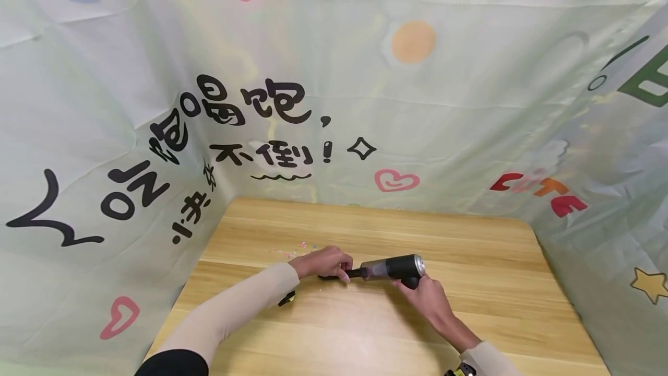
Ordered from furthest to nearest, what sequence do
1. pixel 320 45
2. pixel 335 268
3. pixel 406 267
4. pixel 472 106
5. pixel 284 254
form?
pixel 284 254
pixel 335 268
pixel 406 267
pixel 472 106
pixel 320 45

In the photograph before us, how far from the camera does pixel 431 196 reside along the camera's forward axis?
0.74 metres

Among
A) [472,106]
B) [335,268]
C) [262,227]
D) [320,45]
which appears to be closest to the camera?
[320,45]

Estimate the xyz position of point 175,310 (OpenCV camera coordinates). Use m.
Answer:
(-0.385, 0.339, 0.611)

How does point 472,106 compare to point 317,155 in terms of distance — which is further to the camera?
point 317,155

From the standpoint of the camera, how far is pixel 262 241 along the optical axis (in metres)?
0.77

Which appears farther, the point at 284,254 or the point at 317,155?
the point at 284,254

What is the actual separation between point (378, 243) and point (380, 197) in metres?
0.16

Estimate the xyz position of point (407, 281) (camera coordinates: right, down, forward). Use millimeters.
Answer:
(176, 236, 556)

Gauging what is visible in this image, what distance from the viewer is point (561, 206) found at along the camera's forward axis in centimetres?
65.1

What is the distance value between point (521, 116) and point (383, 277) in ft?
1.56

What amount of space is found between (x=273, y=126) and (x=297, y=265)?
0.36m

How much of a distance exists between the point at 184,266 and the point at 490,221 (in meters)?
0.93

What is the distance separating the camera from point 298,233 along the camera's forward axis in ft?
2.56

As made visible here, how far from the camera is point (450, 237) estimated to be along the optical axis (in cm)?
76.6

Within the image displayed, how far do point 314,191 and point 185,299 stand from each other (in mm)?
481

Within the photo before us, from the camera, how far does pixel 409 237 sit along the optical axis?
2.521 ft

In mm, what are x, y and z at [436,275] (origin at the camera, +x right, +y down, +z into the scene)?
(300, 274, 687)

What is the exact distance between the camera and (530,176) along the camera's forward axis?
0.64m

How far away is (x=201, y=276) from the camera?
695 millimetres

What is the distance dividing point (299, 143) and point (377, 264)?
0.38 m

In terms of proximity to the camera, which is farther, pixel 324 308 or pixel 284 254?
pixel 284 254

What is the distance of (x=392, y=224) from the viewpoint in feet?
2.61
